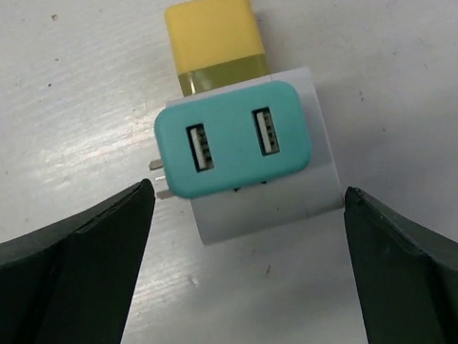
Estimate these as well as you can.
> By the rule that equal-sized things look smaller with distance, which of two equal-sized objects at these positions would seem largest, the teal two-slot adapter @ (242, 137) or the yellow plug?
The teal two-slot adapter.
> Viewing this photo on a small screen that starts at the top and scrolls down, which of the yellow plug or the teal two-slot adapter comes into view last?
The teal two-slot adapter.
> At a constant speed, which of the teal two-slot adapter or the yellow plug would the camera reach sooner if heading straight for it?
The teal two-slot adapter.
